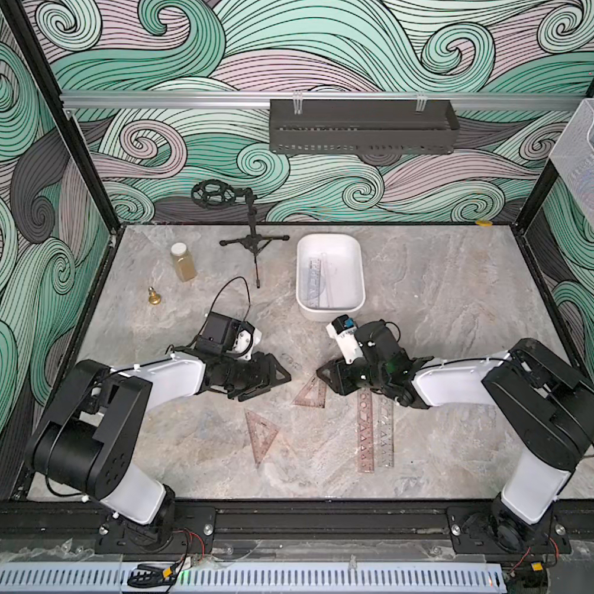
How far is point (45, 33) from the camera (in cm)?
87.3
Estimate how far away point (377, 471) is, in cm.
81.5
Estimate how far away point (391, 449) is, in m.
0.84
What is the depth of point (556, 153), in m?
0.96
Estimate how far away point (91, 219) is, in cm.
116.6
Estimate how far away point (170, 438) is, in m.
0.85
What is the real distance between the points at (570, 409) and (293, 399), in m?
0.54
